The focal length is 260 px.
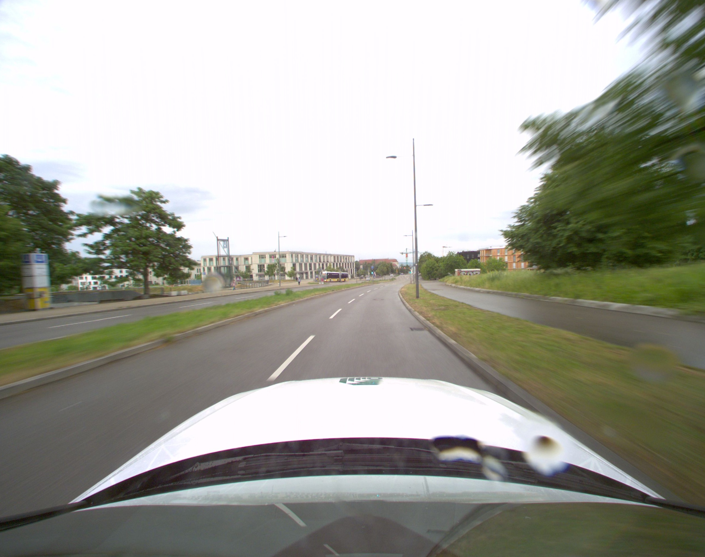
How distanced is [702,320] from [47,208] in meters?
46.8

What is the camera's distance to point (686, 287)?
7434 mm

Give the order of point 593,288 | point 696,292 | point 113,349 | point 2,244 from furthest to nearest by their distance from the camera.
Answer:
point 2,244 → point 593,288 → point 696,292 → point 113,349

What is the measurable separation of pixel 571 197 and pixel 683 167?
106 cm

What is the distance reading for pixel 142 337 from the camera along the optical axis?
6.28 m

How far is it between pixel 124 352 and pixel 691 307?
13.1m

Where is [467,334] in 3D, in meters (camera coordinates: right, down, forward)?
(2.69, 1.37, 6.43)

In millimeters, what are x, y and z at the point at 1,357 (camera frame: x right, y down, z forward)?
(-6636, 1476, 4915)

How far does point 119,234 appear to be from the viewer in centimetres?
2643

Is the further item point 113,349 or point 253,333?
point 253,333

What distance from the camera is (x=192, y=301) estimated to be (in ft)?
67.4

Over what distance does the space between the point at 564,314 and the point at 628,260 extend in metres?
9.88

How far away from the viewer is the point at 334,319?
9775 mm

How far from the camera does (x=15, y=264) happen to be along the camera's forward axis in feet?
54.1

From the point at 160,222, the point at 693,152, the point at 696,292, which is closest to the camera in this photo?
the point at 693,152

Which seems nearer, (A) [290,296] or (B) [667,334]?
(B) [667,334]

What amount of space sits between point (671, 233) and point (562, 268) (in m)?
18.0

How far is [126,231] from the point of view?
24109 millimetres

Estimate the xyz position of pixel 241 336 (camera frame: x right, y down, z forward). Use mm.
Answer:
(-3110, 1568, 7082)

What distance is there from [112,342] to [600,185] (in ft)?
28.9

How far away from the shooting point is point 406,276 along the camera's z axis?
250 ft

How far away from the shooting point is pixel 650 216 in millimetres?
1839
